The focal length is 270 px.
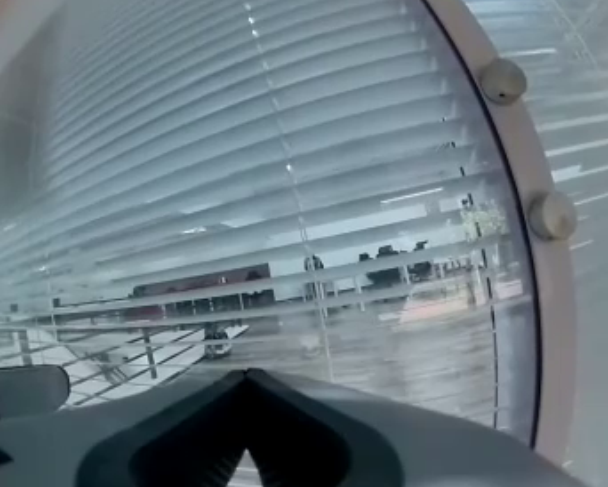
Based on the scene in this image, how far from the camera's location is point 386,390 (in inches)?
8.16

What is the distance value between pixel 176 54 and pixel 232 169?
0.175 m

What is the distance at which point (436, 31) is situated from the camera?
0.660ft

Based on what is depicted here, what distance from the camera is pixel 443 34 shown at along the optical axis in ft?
0.640

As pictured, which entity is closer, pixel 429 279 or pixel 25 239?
pixel 429 279

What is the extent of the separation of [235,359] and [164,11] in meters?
0.440

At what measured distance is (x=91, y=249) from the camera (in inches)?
10.16

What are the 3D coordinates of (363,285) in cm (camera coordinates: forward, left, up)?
(21.6, -4.8, -3.3)

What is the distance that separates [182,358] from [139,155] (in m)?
0.228

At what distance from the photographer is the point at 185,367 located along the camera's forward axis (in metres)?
0.240

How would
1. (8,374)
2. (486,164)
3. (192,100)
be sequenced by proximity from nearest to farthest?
1. (8,374)
2. (486,164)
3. (192,100)

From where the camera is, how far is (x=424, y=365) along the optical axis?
0.204 metres

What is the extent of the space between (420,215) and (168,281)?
238 millimetres

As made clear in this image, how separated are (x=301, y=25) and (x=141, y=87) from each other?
199 millimetres

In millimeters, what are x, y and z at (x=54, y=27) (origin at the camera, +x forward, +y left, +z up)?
(309, 486, 463)

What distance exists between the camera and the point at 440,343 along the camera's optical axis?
20.3cm

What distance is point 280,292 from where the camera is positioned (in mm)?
226

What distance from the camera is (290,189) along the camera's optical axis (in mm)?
229

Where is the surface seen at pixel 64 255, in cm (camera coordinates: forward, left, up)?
(26.4, 30.9, -1.6)

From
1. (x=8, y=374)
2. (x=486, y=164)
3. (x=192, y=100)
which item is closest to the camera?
(x=8, y=374)

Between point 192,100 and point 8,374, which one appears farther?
point 192,100

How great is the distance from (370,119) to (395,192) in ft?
0.217

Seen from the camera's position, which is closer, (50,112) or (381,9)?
(381,9)
